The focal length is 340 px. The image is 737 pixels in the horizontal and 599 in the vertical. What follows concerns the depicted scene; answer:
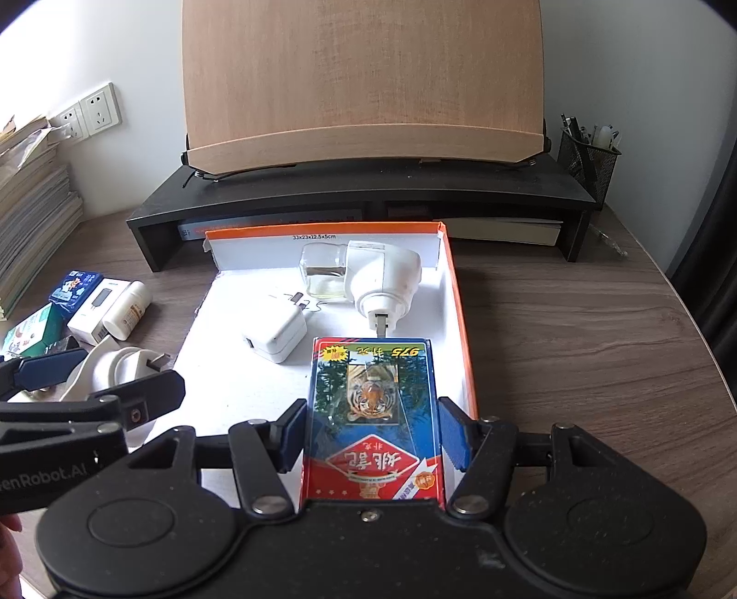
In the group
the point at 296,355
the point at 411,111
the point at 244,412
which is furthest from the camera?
the point at 411,111

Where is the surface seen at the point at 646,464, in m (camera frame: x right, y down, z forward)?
(0.199, 0.102, 0.171)

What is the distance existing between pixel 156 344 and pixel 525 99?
43.4 centimetres

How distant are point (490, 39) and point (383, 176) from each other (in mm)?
190

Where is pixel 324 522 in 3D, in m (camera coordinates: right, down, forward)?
(-0.008, 0.035, 0.053)

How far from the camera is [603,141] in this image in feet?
1.057

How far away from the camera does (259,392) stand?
0.234 meters

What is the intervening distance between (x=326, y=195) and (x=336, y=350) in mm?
184

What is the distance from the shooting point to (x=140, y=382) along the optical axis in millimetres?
113

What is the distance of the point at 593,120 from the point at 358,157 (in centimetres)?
38.8

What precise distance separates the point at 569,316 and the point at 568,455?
24.2 centimetres

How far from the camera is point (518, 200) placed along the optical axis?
27.7 centimetres

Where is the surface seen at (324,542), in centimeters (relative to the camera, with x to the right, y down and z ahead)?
(-0.7, 3.6, 4.8)

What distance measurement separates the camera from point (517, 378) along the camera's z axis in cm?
23.3

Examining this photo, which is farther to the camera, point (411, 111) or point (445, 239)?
point (411, 111)

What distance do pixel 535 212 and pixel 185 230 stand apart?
40.4 centimetres

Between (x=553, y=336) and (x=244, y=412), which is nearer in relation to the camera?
(x=244, y=412)

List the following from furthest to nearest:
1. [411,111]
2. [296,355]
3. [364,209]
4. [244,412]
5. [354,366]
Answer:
[364,209], [411,111], [296,355], [244,412], [354,366]

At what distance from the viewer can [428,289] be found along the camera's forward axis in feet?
0.953

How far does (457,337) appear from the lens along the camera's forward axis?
20.7 centimetres

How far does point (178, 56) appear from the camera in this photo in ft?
1.063

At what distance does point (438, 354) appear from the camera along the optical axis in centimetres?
24.4
